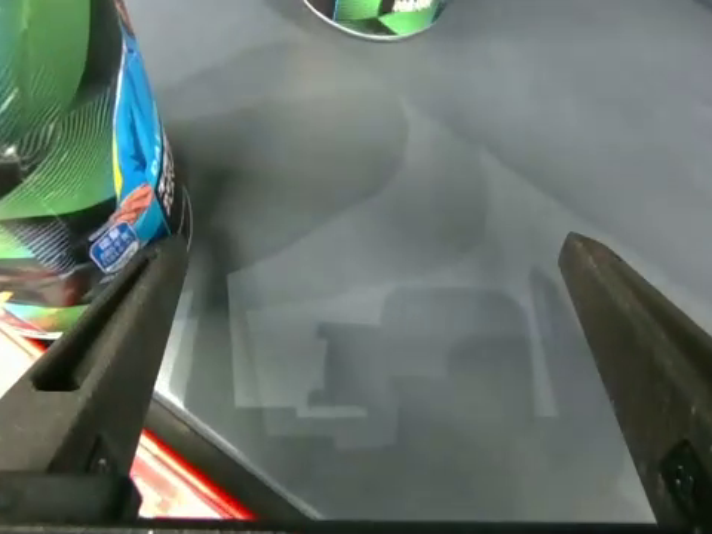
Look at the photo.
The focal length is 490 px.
Is the spot at (116,465) farther from the camera than the spot at (300,89)? Write 1 for yes and 0 for no.
0

what is distance between the spot at (63,181) and the spot at (82,490)
Measure in mm.
Roughly 59 mm.

How far is the spot at (116,465) away from the spot at (586,398) (mm)?
Roughly 138 mm.

What's the distance from my viewpoint to the spot at (63,181) (mm)?
Roughly 92 mm.

